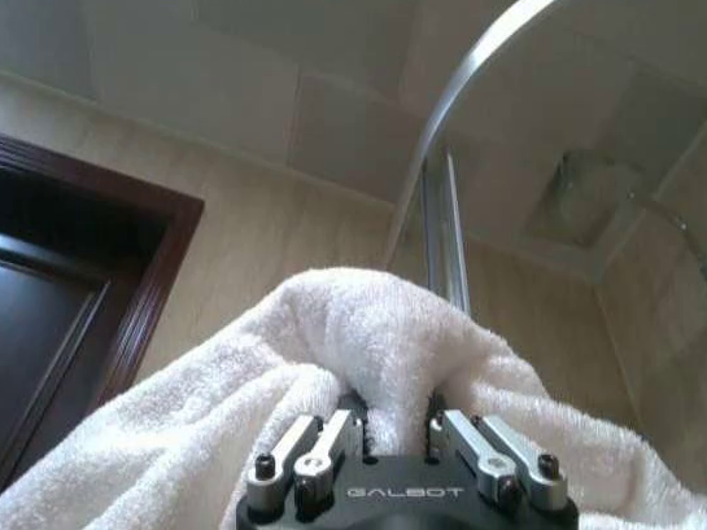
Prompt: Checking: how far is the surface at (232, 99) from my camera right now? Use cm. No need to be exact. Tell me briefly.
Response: The camera sees the surface at (232, 99) at a depth of 136 centimeters.

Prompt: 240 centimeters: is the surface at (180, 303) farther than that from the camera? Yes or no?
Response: No

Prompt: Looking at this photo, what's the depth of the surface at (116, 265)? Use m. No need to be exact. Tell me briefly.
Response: From where the picture was taken, the surface at (116, 265) is about 1.24 meters away.

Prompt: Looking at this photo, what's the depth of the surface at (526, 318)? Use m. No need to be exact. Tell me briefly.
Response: Seen from the camera, the surface at (526, 318) lies at a depth of 1.39 meters.

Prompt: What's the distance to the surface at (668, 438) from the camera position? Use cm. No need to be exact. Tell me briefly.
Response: The distance between the lens and the surface at (668, 438) is 117 centimeters.

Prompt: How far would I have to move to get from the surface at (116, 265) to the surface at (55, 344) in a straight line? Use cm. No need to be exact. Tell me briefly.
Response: Taking depth into account, the surface at (116, 265) and the surface at (55, 344) are 23 centimeters apart.

